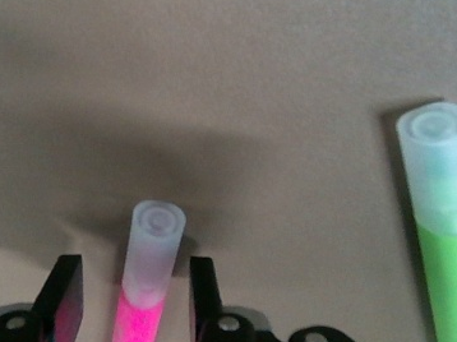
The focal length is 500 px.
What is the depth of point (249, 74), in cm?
11.9
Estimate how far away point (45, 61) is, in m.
0.120
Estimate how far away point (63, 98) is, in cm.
12.6
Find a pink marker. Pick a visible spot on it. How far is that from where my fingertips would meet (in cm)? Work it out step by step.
Where the fingertips would meet: at (133, 306), depth ≈ 16.4 cm
Pink marker: at (156, 231), depth ≈ 14.3 cm
Ahead = object depth − fingertip depth = 14.3 − 16.4 = -2.1 cm
Right of the fingertips ≈ 0.8 cm
Down from the fingertips ≈ -3.0 cm
Straight-line distance = √(ahead² + right² + down²) = √((-2.1)² + 0.8² + (-3.0)²) = 3.7 cm
